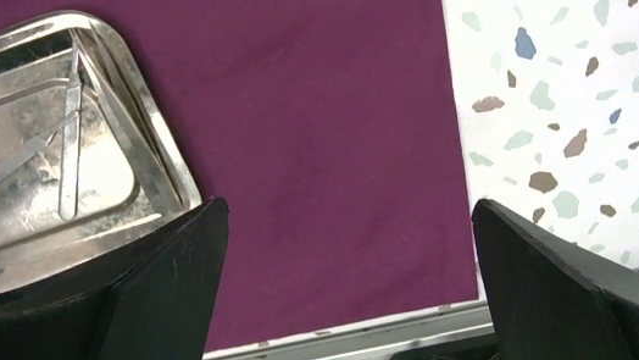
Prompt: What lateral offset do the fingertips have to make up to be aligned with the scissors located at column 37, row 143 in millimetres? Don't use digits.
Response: Left by two hundred two millimetres

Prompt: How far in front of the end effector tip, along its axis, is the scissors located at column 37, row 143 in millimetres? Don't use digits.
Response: One hundred seventeen millimetres

